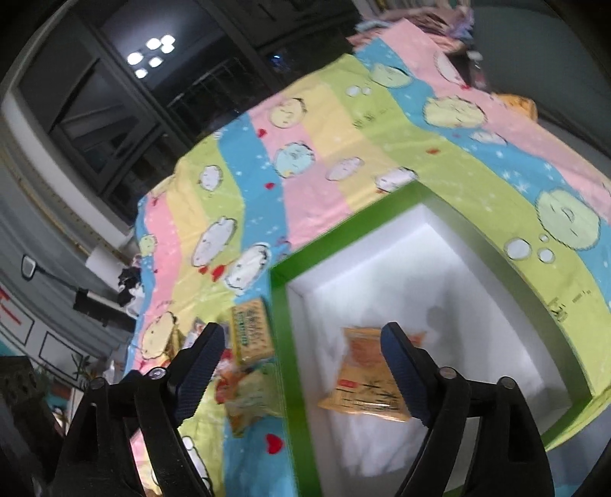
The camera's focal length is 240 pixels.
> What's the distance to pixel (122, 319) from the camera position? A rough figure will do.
1158 mm
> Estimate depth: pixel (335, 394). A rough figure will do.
173 mm
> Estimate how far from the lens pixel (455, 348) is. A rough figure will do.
164 mm
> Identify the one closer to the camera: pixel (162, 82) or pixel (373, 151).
Pixel (373, 151)
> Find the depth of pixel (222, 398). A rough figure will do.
254 mm
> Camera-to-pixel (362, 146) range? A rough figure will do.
476 mm
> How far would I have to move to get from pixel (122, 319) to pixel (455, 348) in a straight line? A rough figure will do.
1669 mm
